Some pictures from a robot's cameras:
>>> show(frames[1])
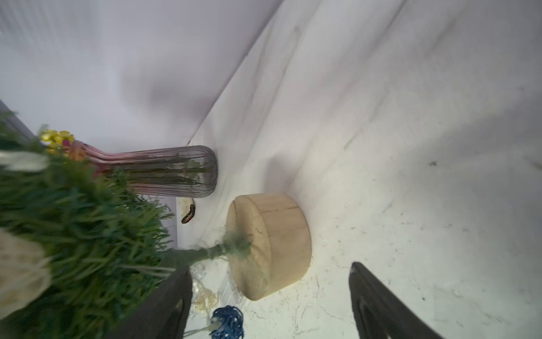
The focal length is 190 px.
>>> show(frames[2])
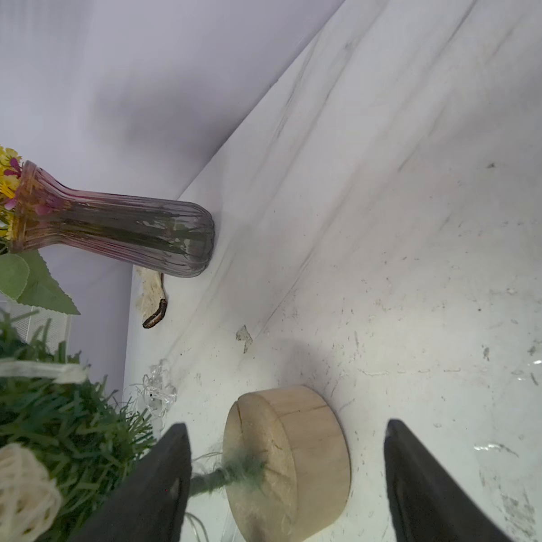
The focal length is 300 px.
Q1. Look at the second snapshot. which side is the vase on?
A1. Left

